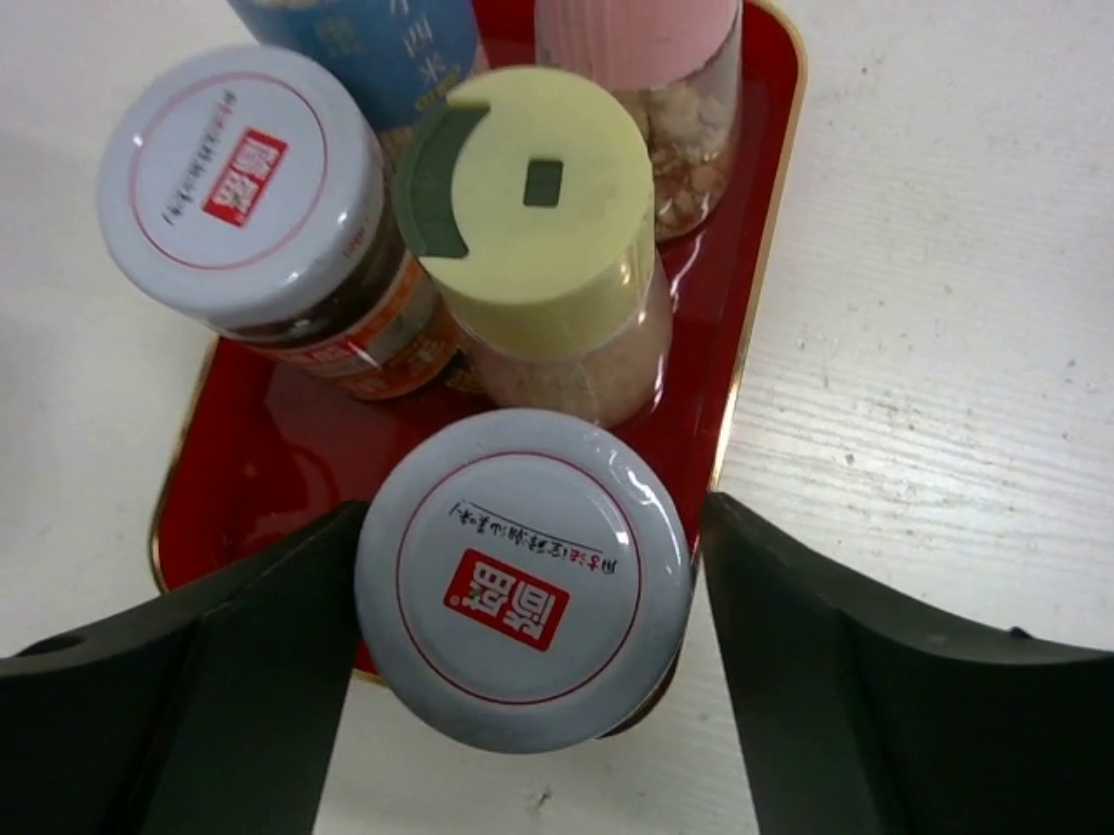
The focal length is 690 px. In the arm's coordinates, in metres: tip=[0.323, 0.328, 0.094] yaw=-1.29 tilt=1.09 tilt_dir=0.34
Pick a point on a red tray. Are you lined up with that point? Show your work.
Red tray: pixel (261, 470)
Going straight down, the gripper lands at: (537, 512)
Gap right in the picture ≈ -0.106 m
Gap up in the picture ≈ 0.023 m
Picture right, in the arm's axes = (cos(yaw), sin(yaw)) = (cos(-1.29), sin(-1.29)) = (0.277, -0.961)
Picture up, in the arm's axes = (-sin(yaw), cos(yaw)) = (0.961, 0.277)
Move = gap right × picture right + gap up × picture up = -0.106 × (0.277, -0.961) + 0.023 × (0.961, 0.277) = (-0.007, 0.108) m
New position = tip + move = (0.323, 0.328) + (-0.007, 0.108) = (0.316, 0.436) m
Distance to move = √((-0.007)² + 0.108²) = 0.108 m
Lined up (within 0.02 m)? 0.108 ≥ 0.02, so no
